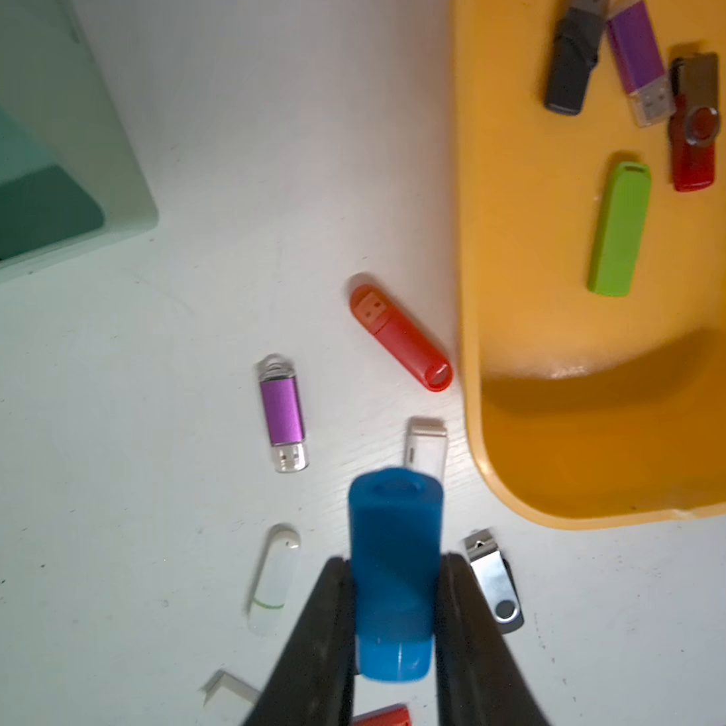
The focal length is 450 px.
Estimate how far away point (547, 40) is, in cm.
19.6
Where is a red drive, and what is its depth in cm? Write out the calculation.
Position in the image: (399, 336)
Edges: (353, 287), (450, 384)
Size in the image = √((450 − 353)² + (384 − 287)²) = 137 px
Physical size ≈ 6.5 cm
Depth = focal length × physical size ÷ size in the image = 450 × 6.5 ÷ 137 = 21.4 cm
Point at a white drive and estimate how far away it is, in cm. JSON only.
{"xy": [424, 444], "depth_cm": 22.7}
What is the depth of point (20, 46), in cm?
13.6
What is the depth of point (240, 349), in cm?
21.4
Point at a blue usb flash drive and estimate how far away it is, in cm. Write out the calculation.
Position in the image: (393, 591)
Edges: (395, 467), (395, 681)
Size in the image = 681 − 467 = 214 px
Physical size ≈ 4.1 cm
Depth = focal length × physical size ÷ size in the image = 450 × 4.1 ÷ 214 = 8.6 cm
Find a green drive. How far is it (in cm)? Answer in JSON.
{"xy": [621, 228], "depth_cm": 20.8}
